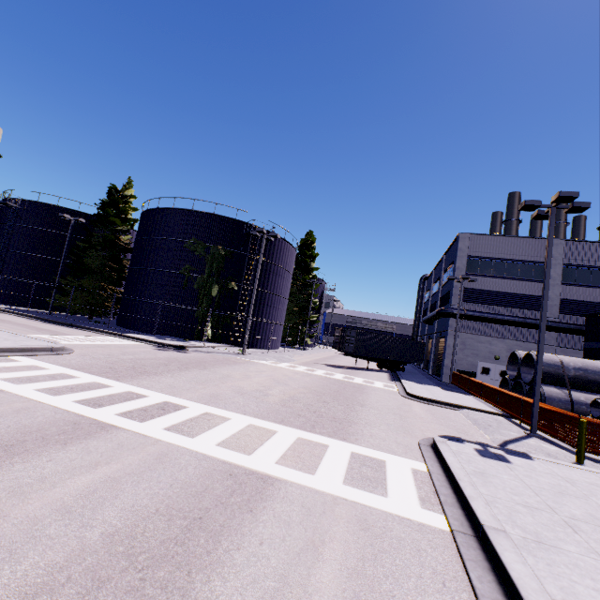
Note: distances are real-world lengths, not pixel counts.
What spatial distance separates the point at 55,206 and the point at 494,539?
151 ft

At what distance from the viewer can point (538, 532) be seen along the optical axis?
4707 mm

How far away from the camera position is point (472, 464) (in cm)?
727

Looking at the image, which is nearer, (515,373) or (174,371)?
(174,371)

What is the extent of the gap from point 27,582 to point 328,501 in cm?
387

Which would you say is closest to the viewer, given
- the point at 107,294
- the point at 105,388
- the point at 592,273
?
the point at 105,388

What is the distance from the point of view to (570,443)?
11.1 metres

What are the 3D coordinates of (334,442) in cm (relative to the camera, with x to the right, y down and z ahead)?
(90, 377, 791)

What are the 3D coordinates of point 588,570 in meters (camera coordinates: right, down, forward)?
(3.83, 3.60, 3.99)

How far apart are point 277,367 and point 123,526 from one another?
16.8m

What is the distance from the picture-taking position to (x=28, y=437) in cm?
552

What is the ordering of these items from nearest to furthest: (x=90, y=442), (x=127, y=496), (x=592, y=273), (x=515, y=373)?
(x=127, y=496) < (x=90, y=442) < (x=515, y=373) < (x=592, y=273)

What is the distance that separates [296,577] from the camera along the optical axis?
3414 mm

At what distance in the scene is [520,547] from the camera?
14.0ft

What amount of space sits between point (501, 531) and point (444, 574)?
4.48 feet

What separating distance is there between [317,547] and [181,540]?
173 cm

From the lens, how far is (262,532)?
4.04 metres

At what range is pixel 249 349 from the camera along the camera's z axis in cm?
2953

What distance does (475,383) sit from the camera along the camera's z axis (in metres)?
21.5

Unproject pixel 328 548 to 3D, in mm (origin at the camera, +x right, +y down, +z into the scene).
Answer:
(377, 3278, 3951)

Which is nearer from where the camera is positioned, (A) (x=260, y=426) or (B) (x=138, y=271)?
(A) (x=260, y=426)

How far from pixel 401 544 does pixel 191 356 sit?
16763mm

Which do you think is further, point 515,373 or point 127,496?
point 515,373
